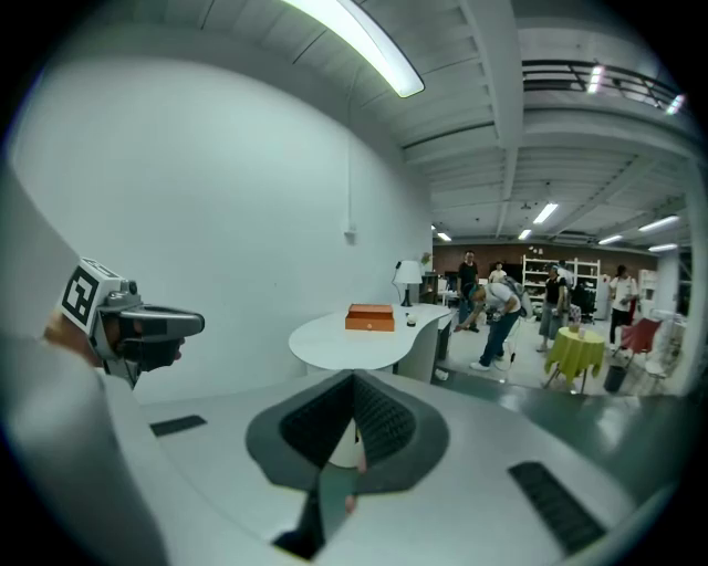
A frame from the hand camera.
Work out how far the spot at [468, 346] is from the spot at [418, 178].
1) 60 centimeters
2) 288 centimeters
3) 27 centimeters
4) 131 centimeters
-> 2) 288 centimeters
How far away does the spot at [367, 395] sit from the point where this was shot?
1) 13 centimeters
2) 9 centimeters
-> 2) 9 centimeters
Is the camera more than 200 centimeters away from the spot at [325, 285]?
1) No
2) Yes
-> 1) No
Can you estimate how far the spot at [448, 236] is from the spot at [367, 395]?
1) 591 centimeters
2) 218 centimeters
3) 359 centimeters
4) 132 centimeters
-> 1) 591 centimeters
How far apart are the spot at [466, 166] and the spot at [325, 285] in real space, point to point?
1) 268 centimeters
2) 127 centimeters
-> 1) 268 centimeters
